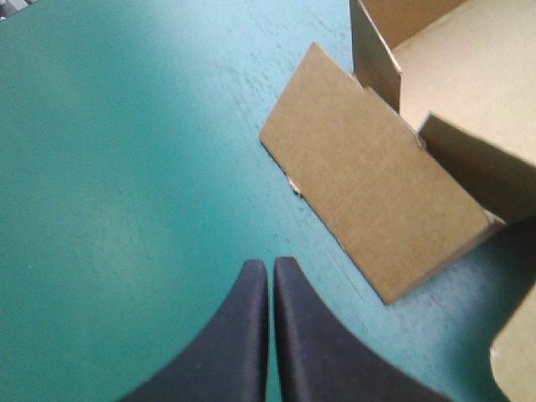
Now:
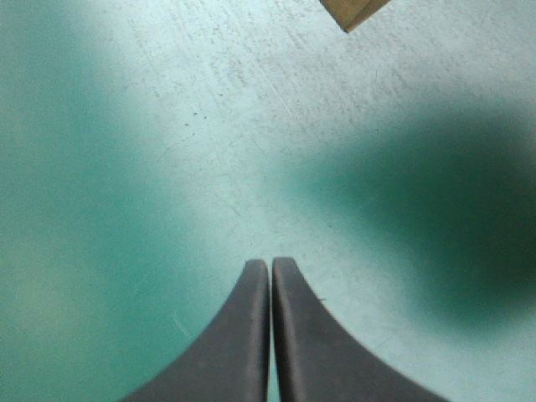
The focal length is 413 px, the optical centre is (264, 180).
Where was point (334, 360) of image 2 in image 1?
on the gripper
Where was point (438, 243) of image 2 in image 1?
out of view
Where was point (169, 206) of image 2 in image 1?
hidden
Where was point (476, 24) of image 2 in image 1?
out of view
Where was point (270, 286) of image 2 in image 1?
on the gripper
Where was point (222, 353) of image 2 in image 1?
on the gripper
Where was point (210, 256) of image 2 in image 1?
out of view
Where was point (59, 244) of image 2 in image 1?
out of view
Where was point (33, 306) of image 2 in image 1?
out of view
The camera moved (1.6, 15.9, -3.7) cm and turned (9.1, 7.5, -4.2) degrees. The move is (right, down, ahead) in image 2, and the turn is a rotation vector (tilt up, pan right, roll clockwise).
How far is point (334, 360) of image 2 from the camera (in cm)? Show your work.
Same point in image 1: it moves with the camera, so can't triangulate
Depth ≈ 6.9 cm
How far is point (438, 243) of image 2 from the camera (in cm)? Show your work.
Same point in image 1: out of view, so can't triangulate
Depth ≈ 27.8 cm
